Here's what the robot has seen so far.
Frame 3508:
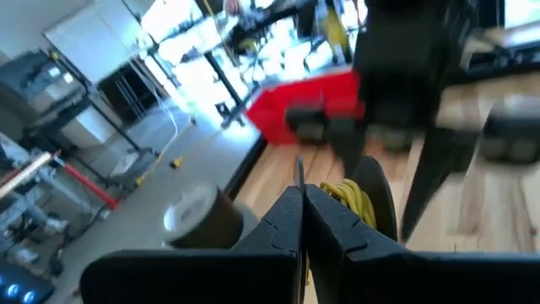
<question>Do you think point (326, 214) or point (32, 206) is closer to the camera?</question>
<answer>point (326, 214)</answer>
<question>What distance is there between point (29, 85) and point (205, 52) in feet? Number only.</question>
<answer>5.6</answer>
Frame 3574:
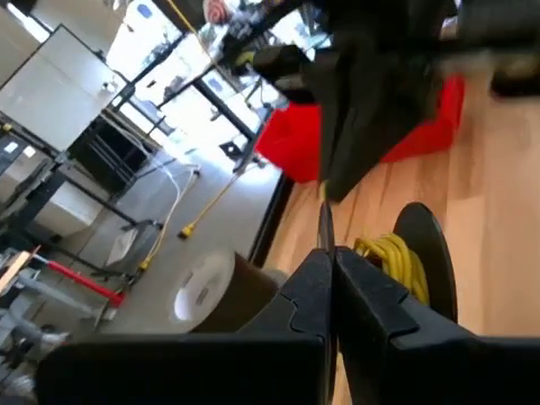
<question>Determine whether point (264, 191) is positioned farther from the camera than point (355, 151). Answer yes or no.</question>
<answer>Yes</answer>
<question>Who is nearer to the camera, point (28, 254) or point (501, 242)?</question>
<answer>point (501, 242)</answer>
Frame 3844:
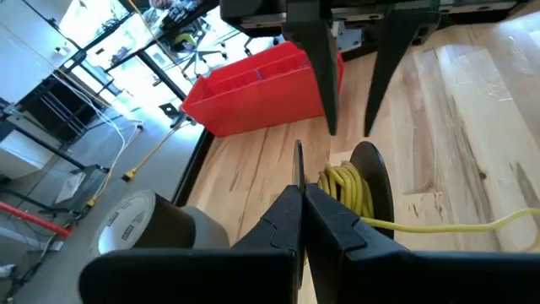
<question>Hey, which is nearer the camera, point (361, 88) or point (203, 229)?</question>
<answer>point (203, 229)</answer>
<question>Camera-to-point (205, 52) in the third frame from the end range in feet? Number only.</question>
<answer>8.2</answer>
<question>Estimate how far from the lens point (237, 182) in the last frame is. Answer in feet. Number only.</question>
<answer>1.6</answer>
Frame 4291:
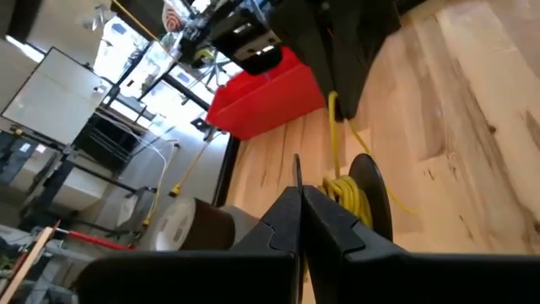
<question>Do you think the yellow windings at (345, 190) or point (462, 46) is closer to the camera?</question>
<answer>yellow windings at (345, 190)</answer>
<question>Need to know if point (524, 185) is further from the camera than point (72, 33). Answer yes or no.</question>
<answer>No</answer>
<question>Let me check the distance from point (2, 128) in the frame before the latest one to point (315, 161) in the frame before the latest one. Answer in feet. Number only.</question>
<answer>10.7</answer>
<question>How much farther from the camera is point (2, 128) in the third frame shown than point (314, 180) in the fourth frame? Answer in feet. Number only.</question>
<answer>6.7</answer>
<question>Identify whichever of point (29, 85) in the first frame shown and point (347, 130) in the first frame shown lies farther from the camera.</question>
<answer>point (29, 85) in the first frame shown</answer>
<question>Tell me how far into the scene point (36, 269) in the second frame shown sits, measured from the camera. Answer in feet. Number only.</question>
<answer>10.1</answer>
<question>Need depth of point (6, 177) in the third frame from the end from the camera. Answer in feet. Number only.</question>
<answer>9.9</answer>
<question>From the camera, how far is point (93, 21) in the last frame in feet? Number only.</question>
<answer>10.9</answer>
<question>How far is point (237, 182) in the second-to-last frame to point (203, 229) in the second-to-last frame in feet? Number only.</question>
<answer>0.4</answer>
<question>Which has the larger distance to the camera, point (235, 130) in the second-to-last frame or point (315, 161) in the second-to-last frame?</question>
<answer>point (235, 130) in the second-to-last frame</answer>
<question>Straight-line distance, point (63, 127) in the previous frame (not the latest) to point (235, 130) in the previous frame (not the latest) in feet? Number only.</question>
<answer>14.5</answer>
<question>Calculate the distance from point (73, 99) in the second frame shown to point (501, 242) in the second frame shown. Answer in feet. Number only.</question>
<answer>14.0</answer>
